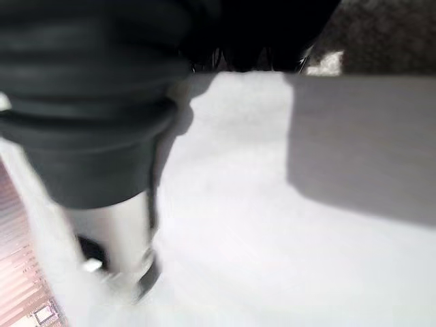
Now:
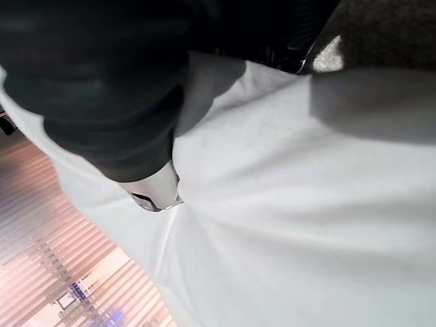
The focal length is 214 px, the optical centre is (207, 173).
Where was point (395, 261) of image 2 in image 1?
out of view
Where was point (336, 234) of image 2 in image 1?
out of view
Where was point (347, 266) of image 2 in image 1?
out of view
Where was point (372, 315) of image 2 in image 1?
out of view
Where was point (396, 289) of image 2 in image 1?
out of view
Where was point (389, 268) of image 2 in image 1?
out of view
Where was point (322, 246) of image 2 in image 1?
out of view
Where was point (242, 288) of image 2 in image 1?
out of view
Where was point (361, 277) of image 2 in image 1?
out of view
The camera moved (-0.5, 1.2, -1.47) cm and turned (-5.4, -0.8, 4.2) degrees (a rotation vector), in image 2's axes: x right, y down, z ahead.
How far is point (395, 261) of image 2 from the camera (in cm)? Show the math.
In image 1: out of view, so can't triangulate
Depth by eye ≈ 5.6 cm
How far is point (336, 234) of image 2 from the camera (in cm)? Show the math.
In image 1: out of view, so can't triangulate
Depth by eye ≈ 6.2 cm
